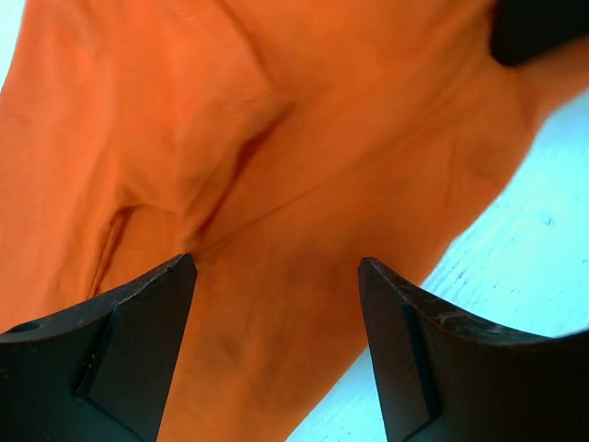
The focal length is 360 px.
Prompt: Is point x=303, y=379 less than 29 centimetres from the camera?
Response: yep

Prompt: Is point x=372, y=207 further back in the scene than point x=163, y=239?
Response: nope

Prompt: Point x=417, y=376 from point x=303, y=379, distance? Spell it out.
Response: ten centimetres

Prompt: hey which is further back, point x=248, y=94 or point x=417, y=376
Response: point x=248, y=94

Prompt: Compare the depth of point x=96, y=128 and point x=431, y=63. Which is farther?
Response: point x=96, y=128

